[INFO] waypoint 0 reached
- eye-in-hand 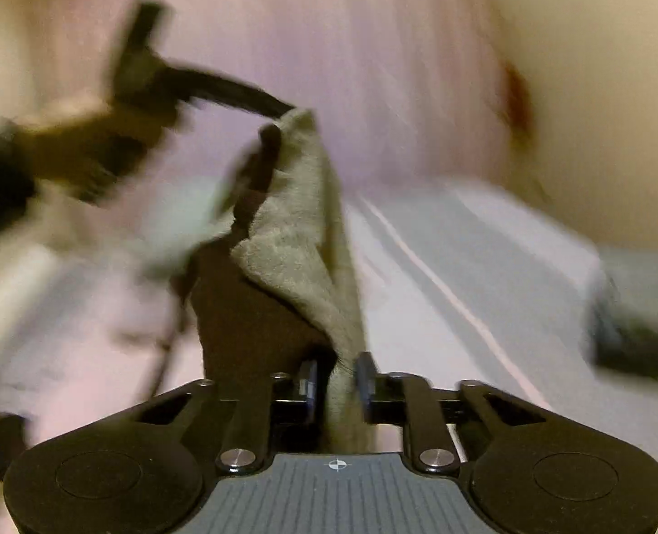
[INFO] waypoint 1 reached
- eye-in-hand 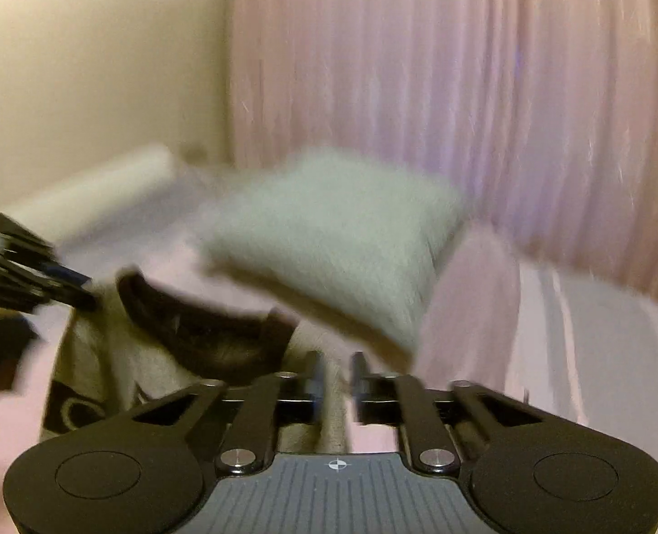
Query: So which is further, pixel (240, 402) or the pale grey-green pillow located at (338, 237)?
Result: pale grey-green pillow located at (338, 237)
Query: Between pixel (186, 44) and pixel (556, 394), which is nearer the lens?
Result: pixel (556, 394)
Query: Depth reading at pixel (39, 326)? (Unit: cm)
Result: 57
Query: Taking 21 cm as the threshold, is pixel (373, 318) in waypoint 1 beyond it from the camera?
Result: yes
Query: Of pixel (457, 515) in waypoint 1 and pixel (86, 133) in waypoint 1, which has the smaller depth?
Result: pixel (457, 515) in waypoint 1
